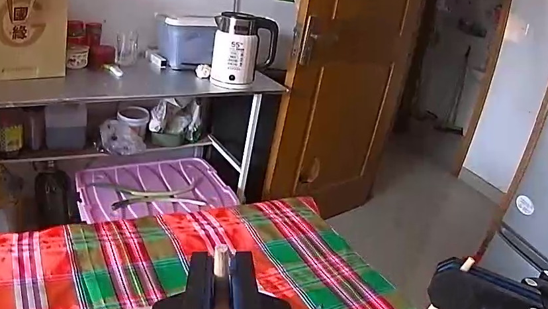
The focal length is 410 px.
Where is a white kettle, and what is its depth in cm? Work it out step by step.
Position in the image: (234, 63)
Edges: (241, 86), (248, 14)
Size in the image = √((248 − 241)² + (86 − 14)²) = 72 px
Actual size ≈ 23.8 cm
Distance = focal length × actual size / size in the image = 410 × 23.8 / 72 = 135.5 cm
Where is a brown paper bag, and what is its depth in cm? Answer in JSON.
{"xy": [17, 15], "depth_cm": 105.6}
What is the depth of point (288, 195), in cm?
173.1
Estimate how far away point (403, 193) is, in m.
2.412
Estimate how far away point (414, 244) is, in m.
1.935
